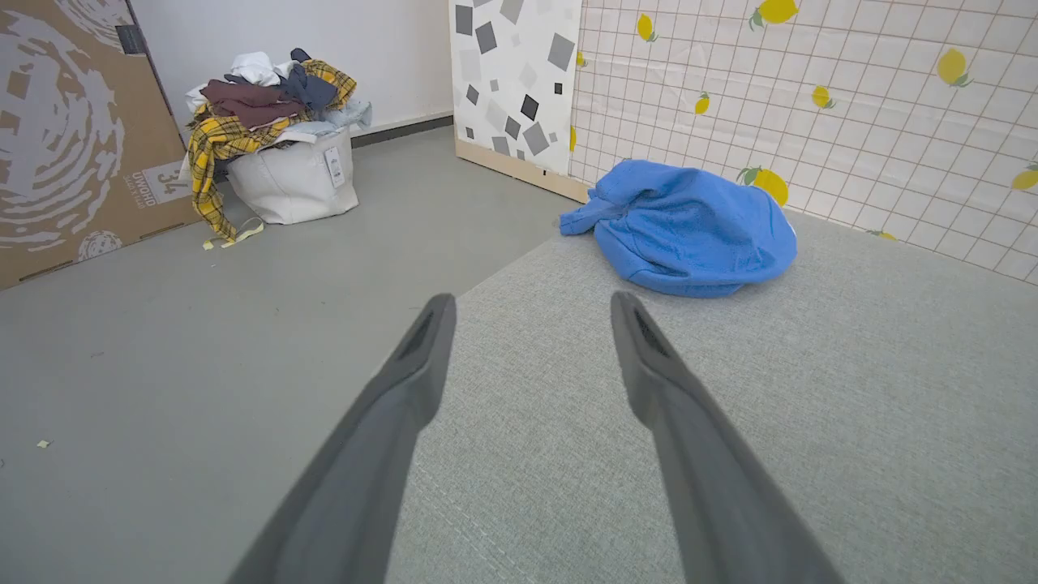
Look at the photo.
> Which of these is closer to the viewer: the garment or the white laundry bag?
garment
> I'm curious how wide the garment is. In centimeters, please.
10.4
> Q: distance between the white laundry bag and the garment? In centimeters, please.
114.4
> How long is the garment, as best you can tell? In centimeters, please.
18.0
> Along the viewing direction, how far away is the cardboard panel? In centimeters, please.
91.3
